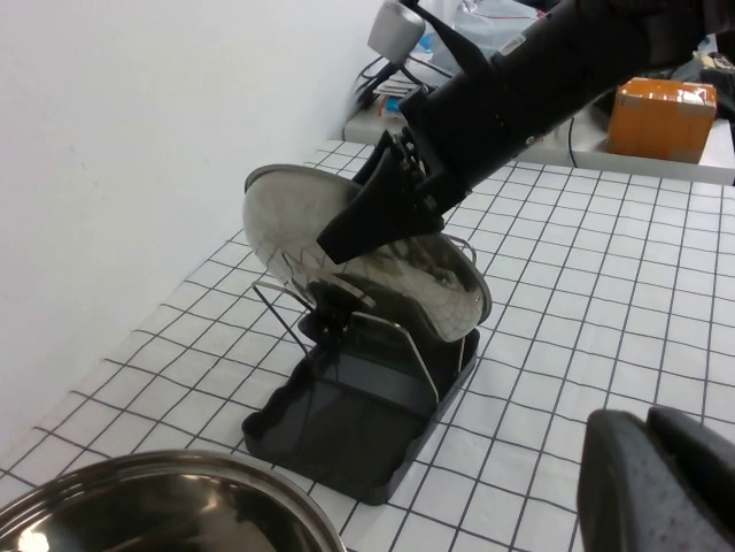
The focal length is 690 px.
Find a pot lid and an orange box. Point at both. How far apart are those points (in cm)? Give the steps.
Pot lid: at (287, 225), depth ≈ 51.1 cm
Orange box: at (664, 108), depth ≈ 95.1 cm
Difference across the image ≈ 50.5 cm
Depth difference = 95.1 - 51.1 = 44.0 cm
Total distance = √(difference across the image² + depth difference²) = √(50.5² + 44.0²) = 67.0 cm
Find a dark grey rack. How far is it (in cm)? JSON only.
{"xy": [343, 443], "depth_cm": 59.7}
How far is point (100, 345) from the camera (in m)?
0.700
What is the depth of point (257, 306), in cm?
79.5
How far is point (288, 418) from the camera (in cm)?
62.8
